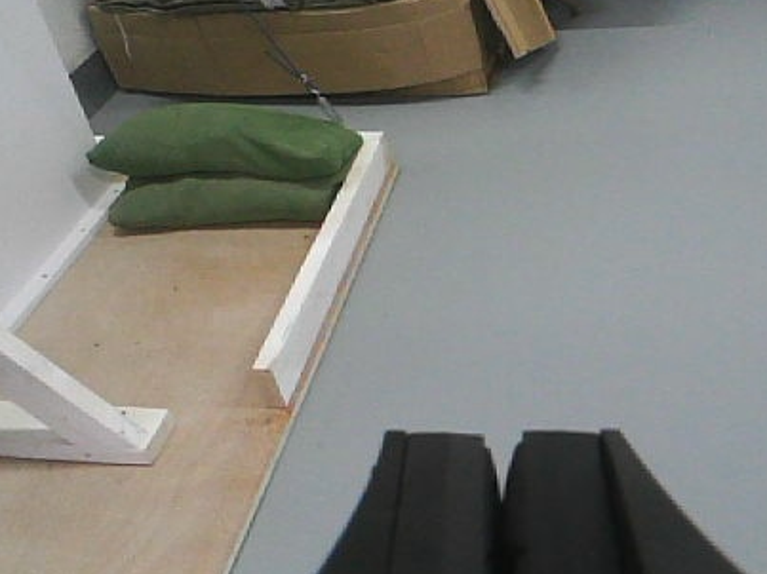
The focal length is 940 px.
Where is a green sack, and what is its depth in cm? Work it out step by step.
Location: (250, 139)
Opposite edges: (106, 137), (361, 144)
Span in pixels = √((361 − 106)² + (144 − 137)²) = 255 px
True span ≈ 46.2 cm
Depth = focal length × true span / span in pixels = 940 × 46.2 / 255 = 170.3 cm
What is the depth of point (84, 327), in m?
1.576
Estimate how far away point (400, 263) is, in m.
1.652
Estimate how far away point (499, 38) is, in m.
2.199
